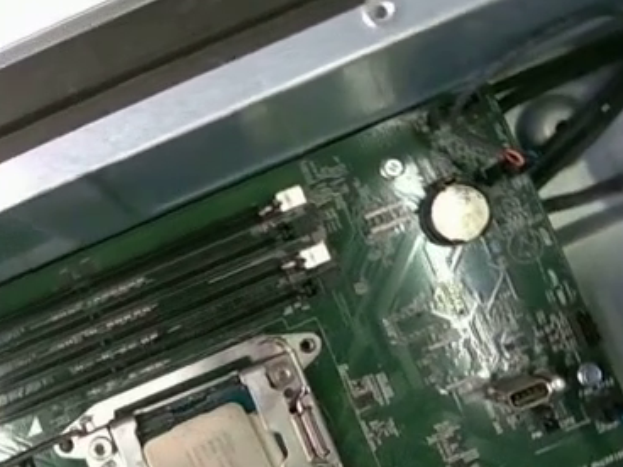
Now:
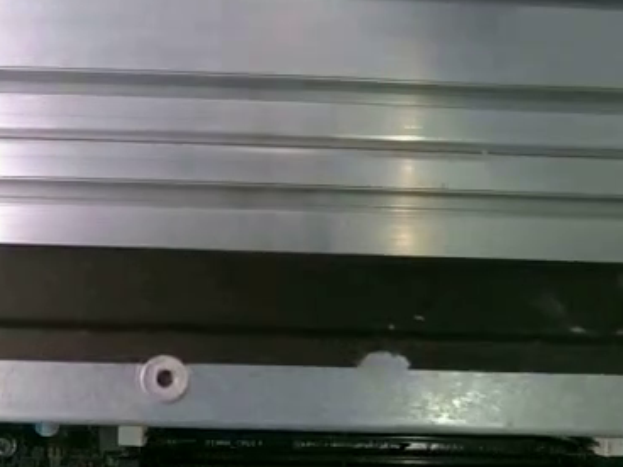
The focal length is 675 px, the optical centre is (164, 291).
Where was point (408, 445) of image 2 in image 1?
[168, 330]
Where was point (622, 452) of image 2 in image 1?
[327, 257]
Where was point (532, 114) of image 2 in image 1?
out of view
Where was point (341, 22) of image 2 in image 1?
out of view
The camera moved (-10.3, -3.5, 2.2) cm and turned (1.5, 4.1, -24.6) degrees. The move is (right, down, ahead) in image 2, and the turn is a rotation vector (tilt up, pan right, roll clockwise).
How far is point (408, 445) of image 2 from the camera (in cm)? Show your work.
In image 1: (168, 330)
Lens distortion: small
Corrected for the turn = (168, 330) rotated by (-1.5, -4.1, 24.6) degrees = (101, 335)
Parallax in x = 101 - 408 = -307 px
Pixels from centre = 101 - 164 = -63 px
Depth = (focal length * move right - pixels from centre * move ahead) / parallax = (675 * (-10.3) - (-63) * 2.2) / (-307) = (-6952.5 - (-138.6)) / (-307) = -6813.9 / (-307) = 22.2 cm
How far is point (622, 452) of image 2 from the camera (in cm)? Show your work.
In image 1: (327, 257)
Lens distortion: too large to triangulate
Depth ~ 20.3 cm
